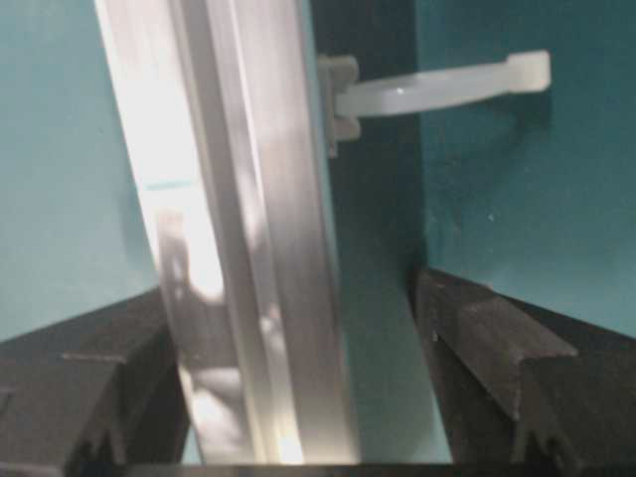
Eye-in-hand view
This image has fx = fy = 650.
Is the distance from the camera to the spot at pixel column 479, row 61 smaller than the distance from the camera to the rail at column 239, row 199? Answer: Nope
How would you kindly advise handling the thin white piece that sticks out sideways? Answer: Gently, without bending it.
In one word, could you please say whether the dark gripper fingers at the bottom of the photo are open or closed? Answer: Open
distance from the spot at pixel column 479, row 61 to the spot at pixel column 90, row 289? Measure in cm. Round it. Tell me briefly. Answer: ~11 cm
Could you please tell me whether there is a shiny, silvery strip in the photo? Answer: Yes, there is a shiny, silvery strip in the photo.
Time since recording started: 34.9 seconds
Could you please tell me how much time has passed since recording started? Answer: 34.9 seconds
